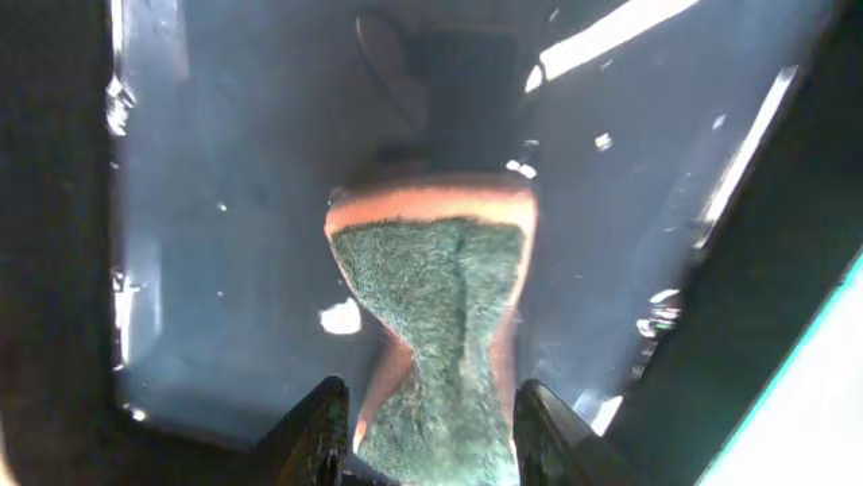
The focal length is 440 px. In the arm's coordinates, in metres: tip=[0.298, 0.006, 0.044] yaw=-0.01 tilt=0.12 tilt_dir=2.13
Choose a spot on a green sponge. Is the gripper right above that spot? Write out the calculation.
Green sponge: pixel (429, 270)
Where the gripper would land: (434, 351)
Offset right in the picture ≈ -0.001 m
Offset up in the picture ≈ 0.023 m
Picture right, in the arm's axes = (cos(yaw), sin(yaw)) = (cos(-0.01), sin(-0.01)) = (1.000, -0.010)
Picture up, in the arm's axes = (-sin(yaw), cos(yaw)) = (0.010, 1.000)
Move = offset right × picture right + offset up × picture up = -0.001 × (1.000, -0.010) + 0.023 × (0.010, 1.000) = (-0.001, 0.023) m
New position = tip + move = (0.298, 0.006) + (-0.001, 0.023) = (0.297, 0.029) m
Distance to move = √((-0.001)² + 0.023²) = 0.023 m
Lined up (within 0.02 m)? 0.023 ≥ 0.02, so no
